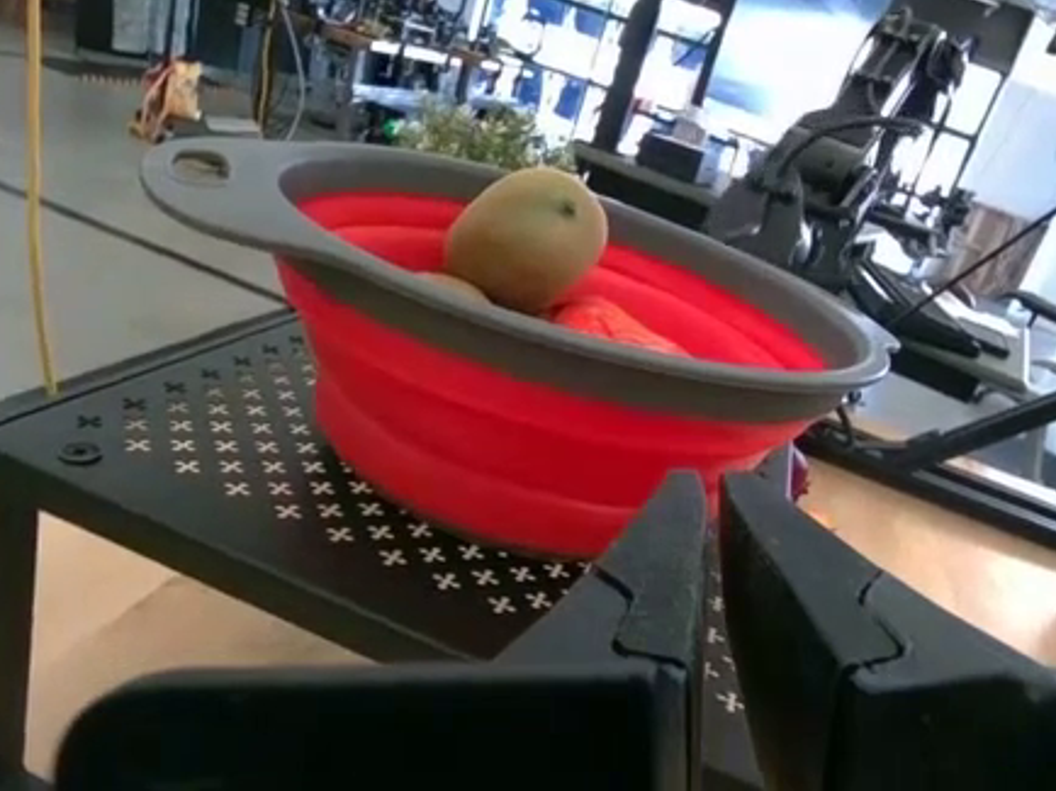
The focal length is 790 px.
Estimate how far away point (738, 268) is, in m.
0.328
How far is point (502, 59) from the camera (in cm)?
461.7
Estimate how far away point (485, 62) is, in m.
4.599
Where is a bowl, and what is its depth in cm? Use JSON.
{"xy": [517, 424], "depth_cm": 18.2}
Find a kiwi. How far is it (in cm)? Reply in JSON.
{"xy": [526, 232], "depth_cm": 26.7}
